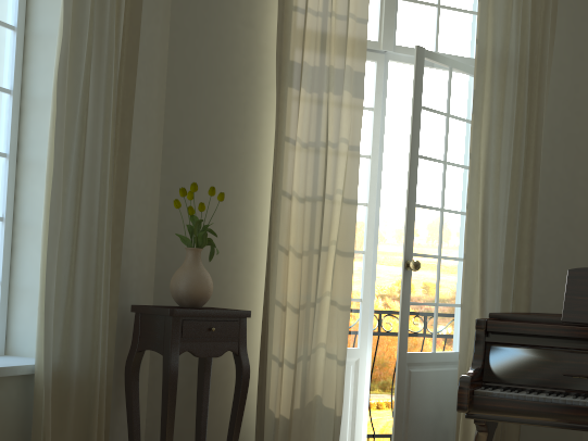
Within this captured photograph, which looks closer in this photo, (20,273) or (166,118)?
(20,273)

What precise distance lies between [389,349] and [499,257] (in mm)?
7858

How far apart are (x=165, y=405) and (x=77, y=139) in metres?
1.27

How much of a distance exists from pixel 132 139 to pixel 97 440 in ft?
4.87

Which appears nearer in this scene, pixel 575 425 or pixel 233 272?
pixel 575 425

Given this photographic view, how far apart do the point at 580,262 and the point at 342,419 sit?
5.94ft

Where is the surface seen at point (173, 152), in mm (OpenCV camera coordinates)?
(-627, -352, 5106)

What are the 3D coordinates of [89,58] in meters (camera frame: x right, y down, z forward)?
(-0.87, -0.69, 4.22)

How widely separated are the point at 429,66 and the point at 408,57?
0.92ft

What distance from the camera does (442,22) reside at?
6.08 metres

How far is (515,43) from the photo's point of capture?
225 inches

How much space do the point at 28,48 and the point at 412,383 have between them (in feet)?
9.20

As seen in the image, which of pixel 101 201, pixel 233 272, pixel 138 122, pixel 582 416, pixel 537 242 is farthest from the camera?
pixel 537 242

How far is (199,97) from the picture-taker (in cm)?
517

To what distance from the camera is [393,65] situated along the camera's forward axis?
13.5m

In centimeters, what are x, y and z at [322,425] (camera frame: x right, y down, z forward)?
(15, 112, 521)

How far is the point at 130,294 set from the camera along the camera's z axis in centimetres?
485

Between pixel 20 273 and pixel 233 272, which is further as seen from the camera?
pixel 233 272

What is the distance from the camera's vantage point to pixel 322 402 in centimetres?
524

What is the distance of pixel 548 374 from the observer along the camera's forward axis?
13.8 feet

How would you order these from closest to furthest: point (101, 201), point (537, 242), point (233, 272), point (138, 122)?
point (101, 201) < point (138, 122) < point (233, 272) < point (537, 242)

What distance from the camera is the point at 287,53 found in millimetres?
5202

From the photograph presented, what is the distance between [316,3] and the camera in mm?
5217
